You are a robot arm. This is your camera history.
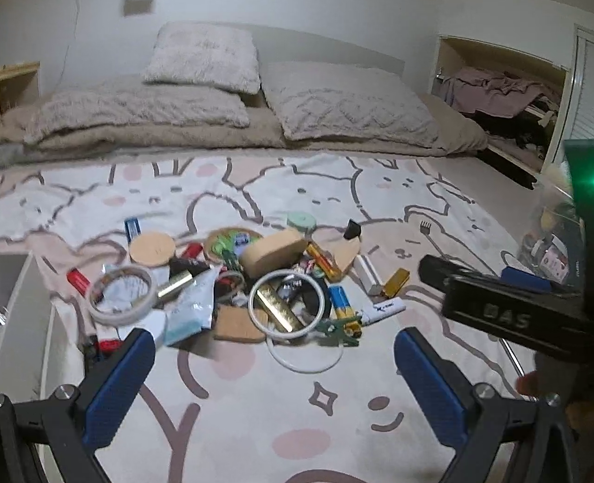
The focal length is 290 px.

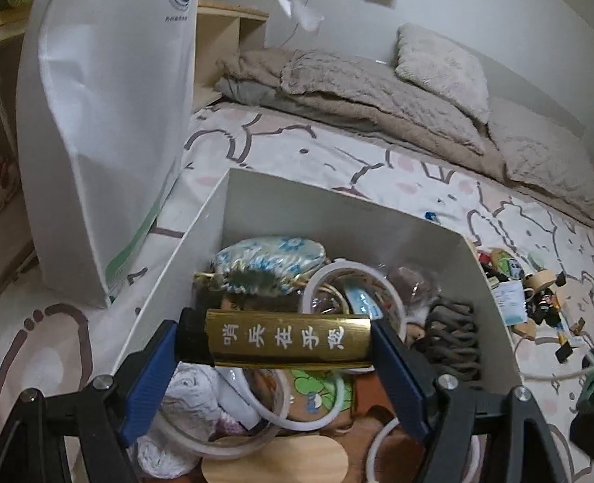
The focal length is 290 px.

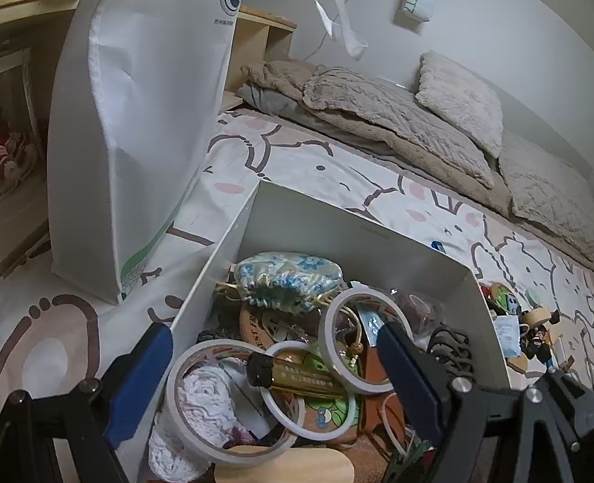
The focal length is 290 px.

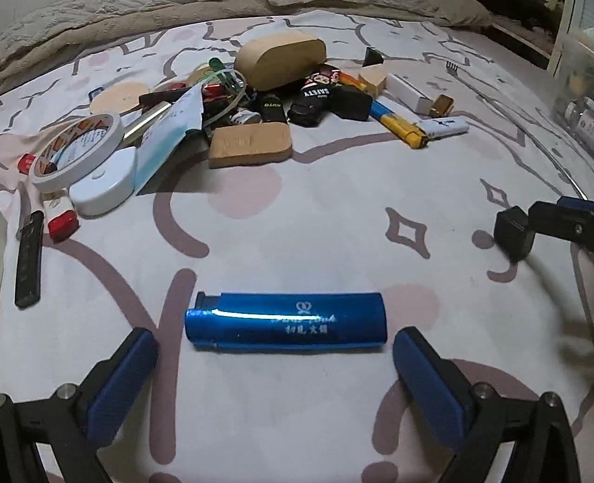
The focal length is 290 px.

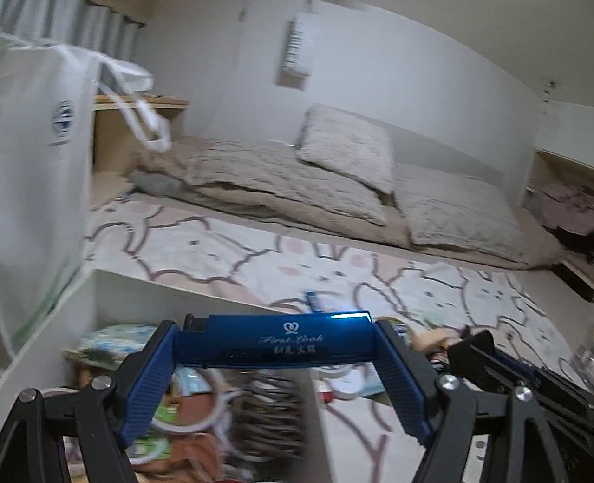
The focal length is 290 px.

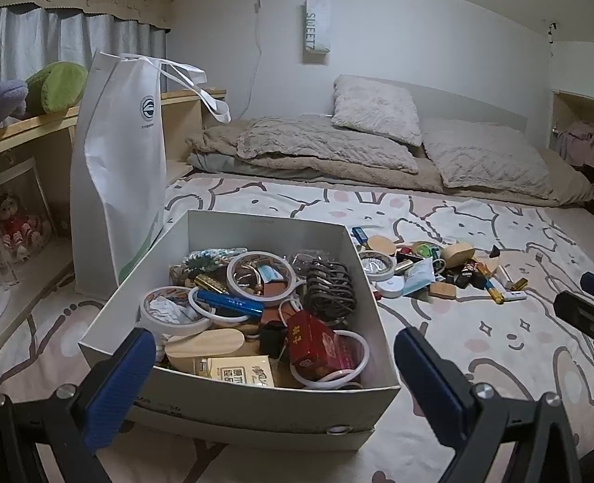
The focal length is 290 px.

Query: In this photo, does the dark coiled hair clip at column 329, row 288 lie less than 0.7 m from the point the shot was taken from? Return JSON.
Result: {"estimate": true}
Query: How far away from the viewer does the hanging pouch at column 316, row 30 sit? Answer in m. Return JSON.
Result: {"estimate_m": 1.019}
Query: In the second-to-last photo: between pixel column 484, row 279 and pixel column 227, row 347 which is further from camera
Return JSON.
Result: {"estimate": "pixel column 484, row 279"}
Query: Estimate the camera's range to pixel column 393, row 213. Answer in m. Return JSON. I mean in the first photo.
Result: {"estimate_m": 0.575}
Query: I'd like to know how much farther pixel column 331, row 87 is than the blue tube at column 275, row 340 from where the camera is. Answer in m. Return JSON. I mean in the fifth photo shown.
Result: {"estimate_m": 1.030}
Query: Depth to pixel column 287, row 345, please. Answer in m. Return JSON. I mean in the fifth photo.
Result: {"estimate_m": 0.103}
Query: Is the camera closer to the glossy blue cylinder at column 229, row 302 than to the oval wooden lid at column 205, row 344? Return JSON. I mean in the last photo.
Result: {"estimate": false}
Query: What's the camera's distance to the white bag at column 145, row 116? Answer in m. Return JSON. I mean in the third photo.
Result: {"estimate_m": 0.166}
